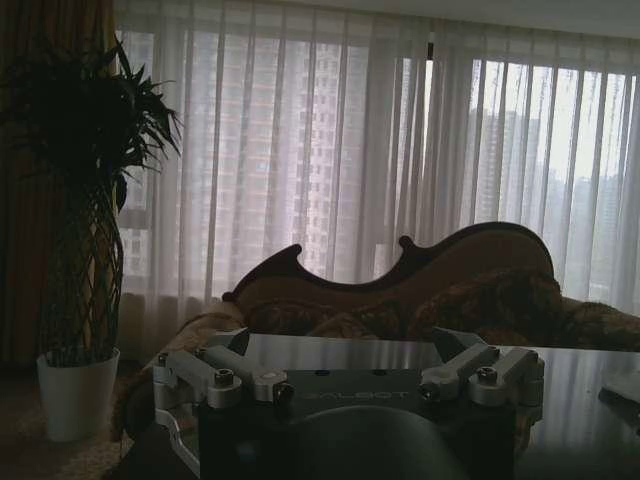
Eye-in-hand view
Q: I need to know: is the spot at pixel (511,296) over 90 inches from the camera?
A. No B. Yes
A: A
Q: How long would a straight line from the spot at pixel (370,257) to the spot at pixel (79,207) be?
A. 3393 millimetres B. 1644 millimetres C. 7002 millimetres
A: B
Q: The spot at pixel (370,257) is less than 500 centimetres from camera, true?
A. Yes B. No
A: A
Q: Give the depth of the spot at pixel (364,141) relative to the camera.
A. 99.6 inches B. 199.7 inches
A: A
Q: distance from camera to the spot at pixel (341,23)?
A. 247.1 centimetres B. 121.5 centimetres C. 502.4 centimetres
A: A
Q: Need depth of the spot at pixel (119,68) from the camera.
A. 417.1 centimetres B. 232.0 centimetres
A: B
